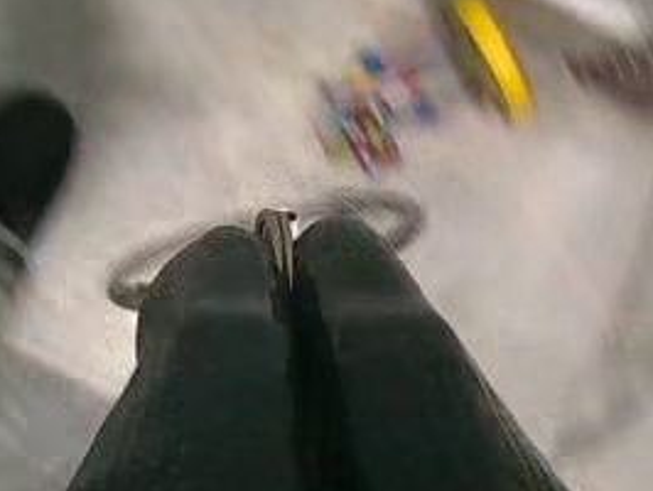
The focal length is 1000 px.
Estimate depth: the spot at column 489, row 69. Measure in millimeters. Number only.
615
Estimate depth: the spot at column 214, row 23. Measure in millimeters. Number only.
642
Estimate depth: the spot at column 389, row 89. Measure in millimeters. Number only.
665
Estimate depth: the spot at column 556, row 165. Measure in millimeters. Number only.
704
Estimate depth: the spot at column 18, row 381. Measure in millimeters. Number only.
640
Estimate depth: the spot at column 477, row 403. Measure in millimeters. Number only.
71
